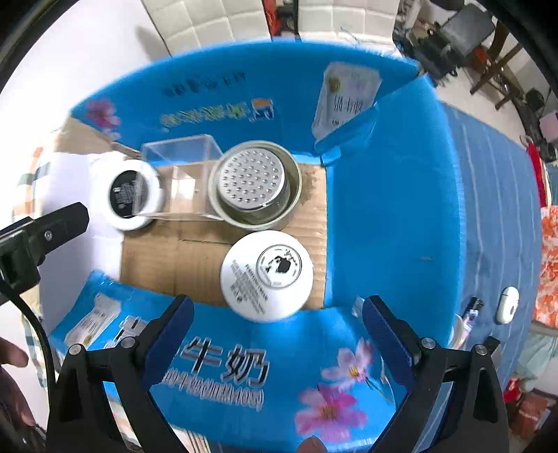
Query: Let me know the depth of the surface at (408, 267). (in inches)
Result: about 4.4 inches
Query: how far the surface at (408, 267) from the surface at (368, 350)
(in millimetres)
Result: about 68 millimetres
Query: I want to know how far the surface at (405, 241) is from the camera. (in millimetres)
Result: about 114 millimetres
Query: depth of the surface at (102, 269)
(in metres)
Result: about 0.190 metres
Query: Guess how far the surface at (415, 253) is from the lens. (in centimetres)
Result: about 10.7 centimetres
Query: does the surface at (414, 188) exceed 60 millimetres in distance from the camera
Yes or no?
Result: yes
